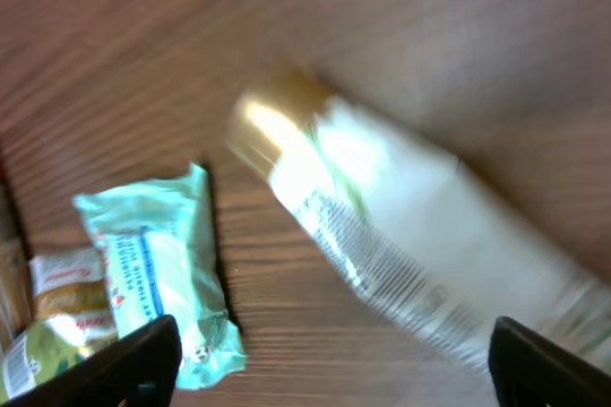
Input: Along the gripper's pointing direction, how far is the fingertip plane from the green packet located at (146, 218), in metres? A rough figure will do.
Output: 0.10 m
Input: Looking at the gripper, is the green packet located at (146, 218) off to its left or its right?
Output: Left
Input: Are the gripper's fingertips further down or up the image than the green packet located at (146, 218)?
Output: Down
